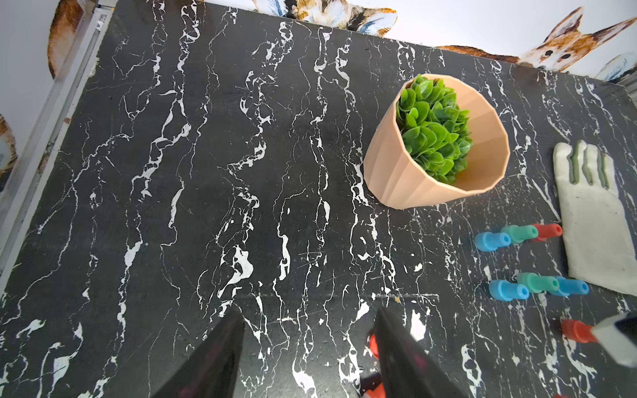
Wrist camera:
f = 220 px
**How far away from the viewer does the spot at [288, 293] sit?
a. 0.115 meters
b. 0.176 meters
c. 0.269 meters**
c. 0.269 meters

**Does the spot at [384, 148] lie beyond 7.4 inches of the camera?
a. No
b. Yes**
b. Yes

